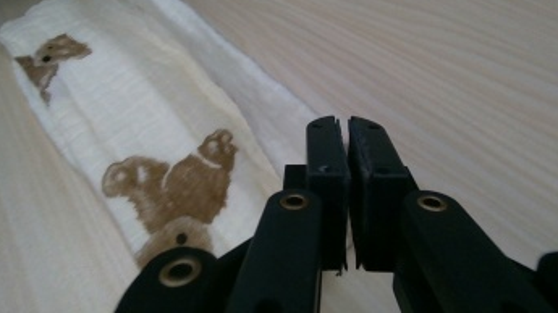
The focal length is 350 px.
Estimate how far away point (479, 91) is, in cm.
19.4
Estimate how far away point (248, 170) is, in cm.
17.5
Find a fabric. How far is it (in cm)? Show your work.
Location: (160, 110)
Opposite edges: (75, 165), (198, 18)
Size in the image = √((198 − 75)² + (165 − 18)²) = 192 px
Actual size ≈ 10.4 cm
Distance = focal length × actual size ÷ size in the image = 350 × 10.4 ÷ 192 = 19.0 cm
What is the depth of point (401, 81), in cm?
20.3
